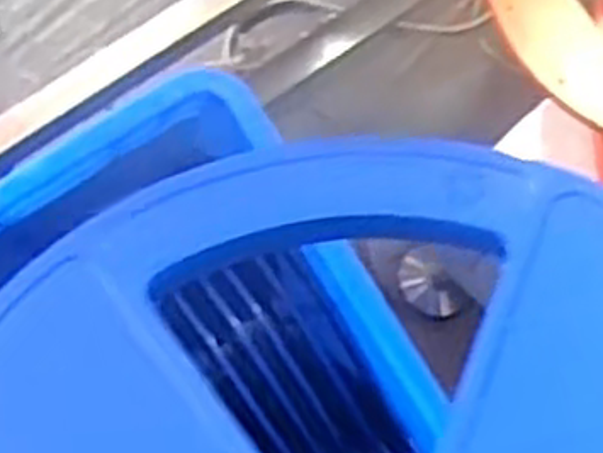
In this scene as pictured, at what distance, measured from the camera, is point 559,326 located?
0.377 m

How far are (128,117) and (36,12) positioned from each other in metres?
0.136

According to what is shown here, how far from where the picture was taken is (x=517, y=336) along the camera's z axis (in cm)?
37.9

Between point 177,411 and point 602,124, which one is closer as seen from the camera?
point 177,411

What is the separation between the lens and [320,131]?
1.352m

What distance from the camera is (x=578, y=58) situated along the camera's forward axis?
770 mm

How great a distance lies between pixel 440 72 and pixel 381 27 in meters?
0.087

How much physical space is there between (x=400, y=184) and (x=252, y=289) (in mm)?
64

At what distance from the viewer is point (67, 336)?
0.387 metres

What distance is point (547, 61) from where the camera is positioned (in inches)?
30.12

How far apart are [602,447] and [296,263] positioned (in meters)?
0.111

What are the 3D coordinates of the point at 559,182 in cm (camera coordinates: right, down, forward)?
(8.8, -1.5, 39.9)

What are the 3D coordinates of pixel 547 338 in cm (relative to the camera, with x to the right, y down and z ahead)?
(7.8, 3.5, 37.7)

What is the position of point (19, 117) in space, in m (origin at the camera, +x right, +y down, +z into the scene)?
(-0.202, -0.078, 0.826)

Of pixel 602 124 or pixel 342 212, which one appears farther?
pixel 602 124

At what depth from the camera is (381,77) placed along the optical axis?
1.352 metres

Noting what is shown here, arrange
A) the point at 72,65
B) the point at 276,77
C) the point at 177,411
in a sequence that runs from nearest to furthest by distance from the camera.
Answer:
1. the point at 177,411
2. the point at 72,65
3. the point at 276,77

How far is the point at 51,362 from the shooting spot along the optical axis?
0.384 metres

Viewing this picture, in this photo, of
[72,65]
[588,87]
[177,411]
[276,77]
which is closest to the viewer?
[177,411]

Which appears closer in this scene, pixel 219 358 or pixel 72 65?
pixel 219 358

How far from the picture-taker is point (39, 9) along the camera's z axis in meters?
0.849

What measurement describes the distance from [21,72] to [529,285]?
548 mm

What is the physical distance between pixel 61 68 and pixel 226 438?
0.521 m
